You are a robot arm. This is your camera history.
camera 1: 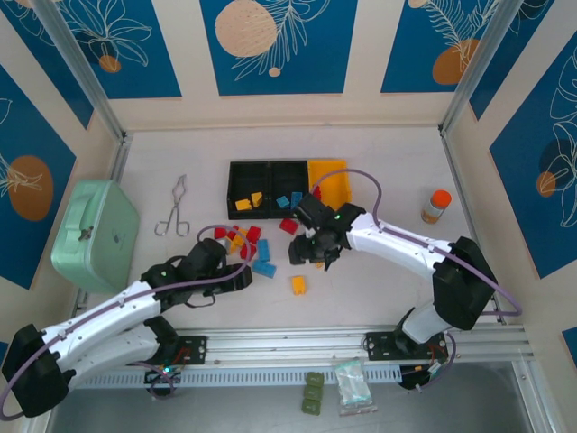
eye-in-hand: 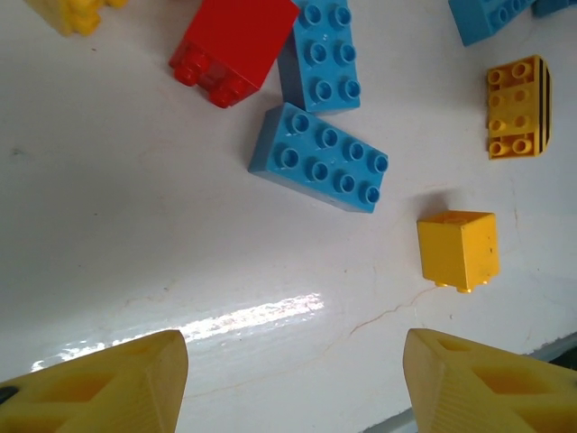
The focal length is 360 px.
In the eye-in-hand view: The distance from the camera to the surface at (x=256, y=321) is 0.172 metres.
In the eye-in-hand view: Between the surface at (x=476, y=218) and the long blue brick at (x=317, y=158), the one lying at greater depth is the surface at (x=476, y=218).
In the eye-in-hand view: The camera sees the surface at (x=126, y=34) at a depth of 0.137 metres.
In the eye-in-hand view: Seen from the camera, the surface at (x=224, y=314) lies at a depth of 0.164 metres.
